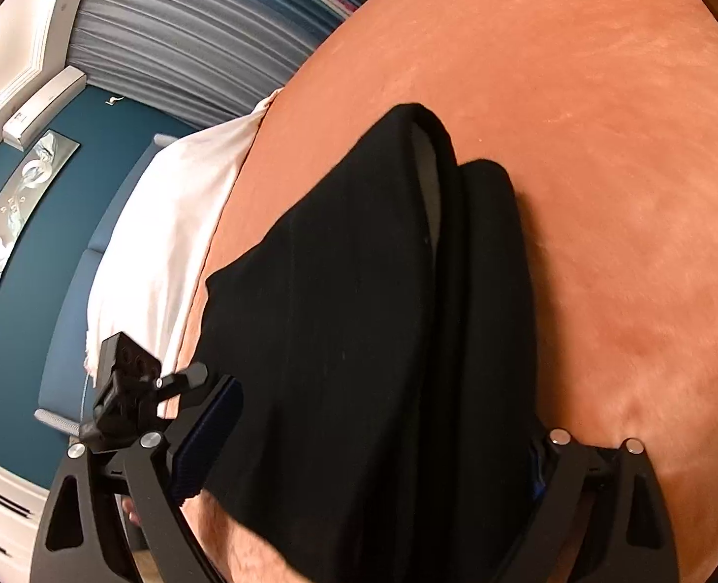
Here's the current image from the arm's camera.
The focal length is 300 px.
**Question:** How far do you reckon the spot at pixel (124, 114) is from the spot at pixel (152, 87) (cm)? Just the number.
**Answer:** 30.6

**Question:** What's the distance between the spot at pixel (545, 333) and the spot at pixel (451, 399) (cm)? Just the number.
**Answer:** 4.4

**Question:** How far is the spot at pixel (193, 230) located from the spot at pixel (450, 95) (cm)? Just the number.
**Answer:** 90.9

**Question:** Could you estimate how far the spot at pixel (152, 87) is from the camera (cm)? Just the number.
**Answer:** 153.4

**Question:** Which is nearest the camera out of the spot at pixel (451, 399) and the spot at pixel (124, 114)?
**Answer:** spot at pixel (451, 399)

